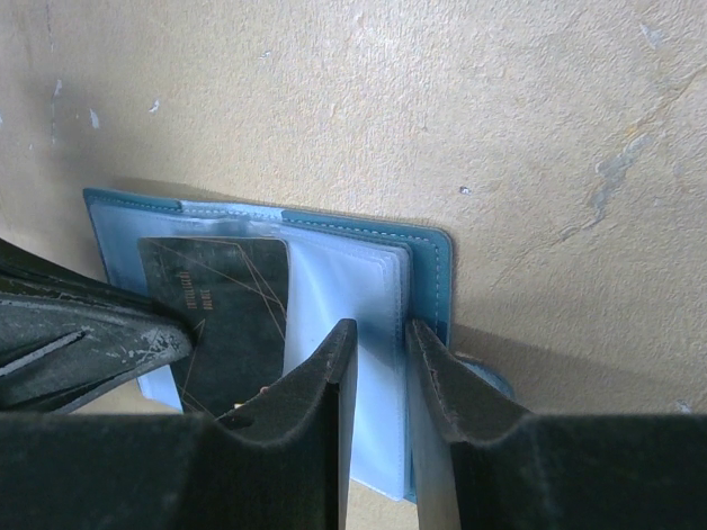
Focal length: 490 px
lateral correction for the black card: left
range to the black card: 17 cm
